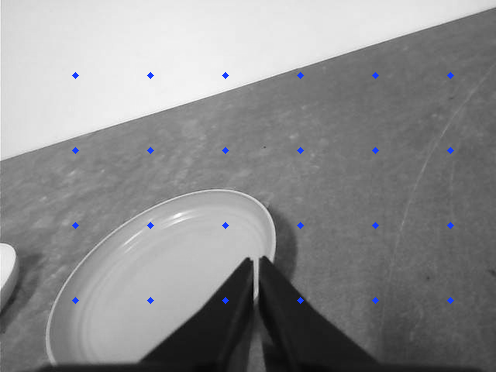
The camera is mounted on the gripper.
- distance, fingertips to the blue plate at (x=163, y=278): 21.1 centimeters
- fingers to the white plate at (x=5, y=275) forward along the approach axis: 20.5 centimeters
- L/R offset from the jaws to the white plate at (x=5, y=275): left 26.2 centimeters
